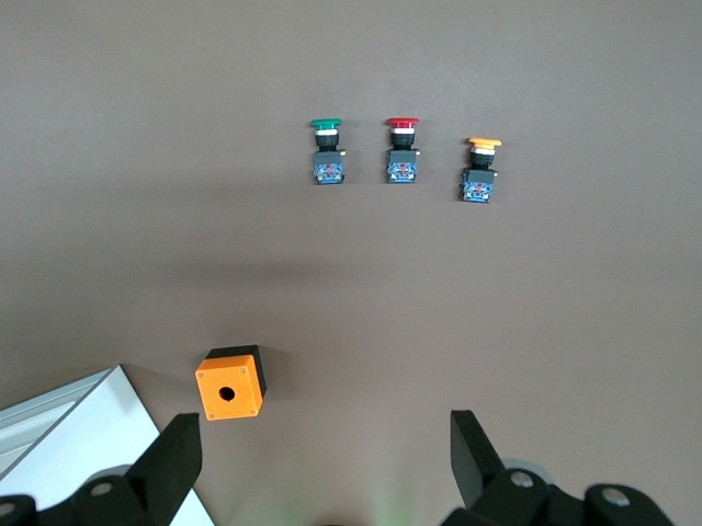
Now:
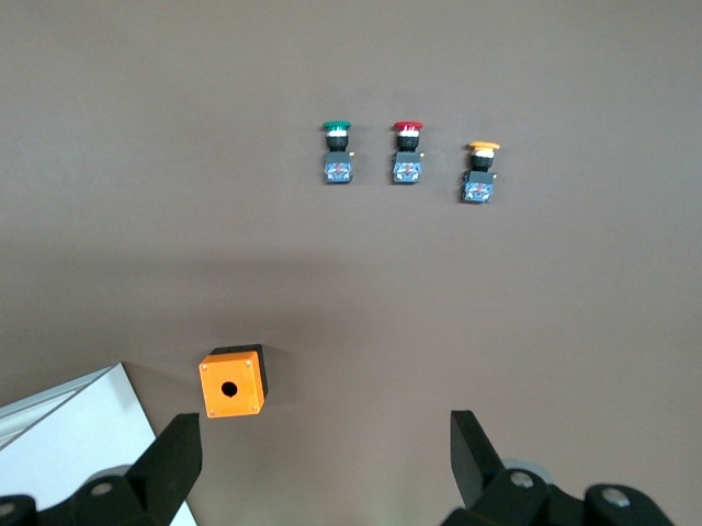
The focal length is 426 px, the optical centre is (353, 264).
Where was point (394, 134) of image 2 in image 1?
[388, 129]
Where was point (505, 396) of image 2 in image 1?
[501, 391]
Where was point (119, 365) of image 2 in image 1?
[117, 367]
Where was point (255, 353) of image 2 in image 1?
[250, 357]
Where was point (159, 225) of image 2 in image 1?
[146, 229]
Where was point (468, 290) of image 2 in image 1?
[466, 290]
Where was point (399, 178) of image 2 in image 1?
[394, 178]
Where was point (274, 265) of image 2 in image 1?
[267, 268]
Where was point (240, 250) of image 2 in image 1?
[231, 253]
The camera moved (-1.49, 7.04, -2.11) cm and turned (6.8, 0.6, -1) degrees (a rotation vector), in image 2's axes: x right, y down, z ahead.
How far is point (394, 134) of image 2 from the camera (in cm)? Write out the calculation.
Match in image 1: (388, 129)
Lens distortion: small
With the camera's turn undone = (388, 129) rotated by (-6.8, -0.6, 1) degrees = (384, 184)
Disparity in y = 184 - 134 = 50 px
Pixels from centre = 184 - 264 = -80 px
Depth = (focal length · move down - pixels from centre · move ahead) / disparity = (426 · 7.04 - (-80) · (-2.11)) / 50 = (2999.04 - 168.8) / 50 = 2830.24 / 50 = 56.6 cm
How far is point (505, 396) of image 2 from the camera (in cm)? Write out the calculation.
Match in image 1: (501, 391)
Lens distortion: small
With the camera's turn undone = (501, 391) rotated by (-6.8, -0.6, 1) degrees = (500, 450)
Disparity in y = 450 - 396 = 54 px
Pixels from centre = 450 - 264 = 186 px
Depth = (focal length · move down - pixels from centre · move ahead) / disparity = (426 · 7.04 - 186 · (-2.11)) / 54 = (2999.04 - (-392.46)) / 54 = 3391.5 / 54 = 62.8 cm
